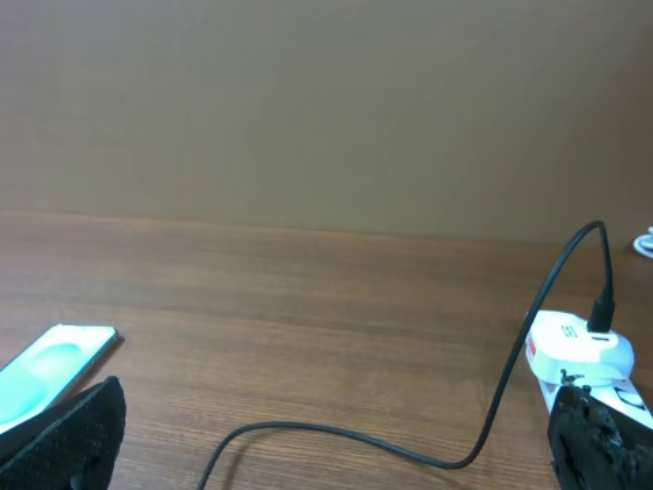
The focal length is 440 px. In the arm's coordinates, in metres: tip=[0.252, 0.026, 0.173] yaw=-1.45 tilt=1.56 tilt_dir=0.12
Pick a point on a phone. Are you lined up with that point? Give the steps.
Phone: pixel (38, 376)
Where the gripper would land if lowered straight down: below the picture
Offset right in the picture: about -0.243 m
Offset up in the picture: about 0.203 m
Picture right, in the arm's axes = (cos(yaw), sin(yaw)) = (cos(-1.45), sin(-1.45)) = (0.121, -0.993)
Picture up, in the arm's axes = (-sin(yaw), cos(yaw)) = (0.993, 0.121)
Move = offset right * picture right + offset up * picture up = -0.243 * (0.121, -0.993) + 0.203 * (0.993, 0.121) = (0.172, 0.266) m
New position = tip + move = (0.252, 0.026) + (0.172, 0.266) = (0.424, 0.292) m
Distance to move = sqrt(0.172^2 + 0.266^2) = 0.317 m
Lined up (within 0.02 m)? 0.317 >= 0.02, so no
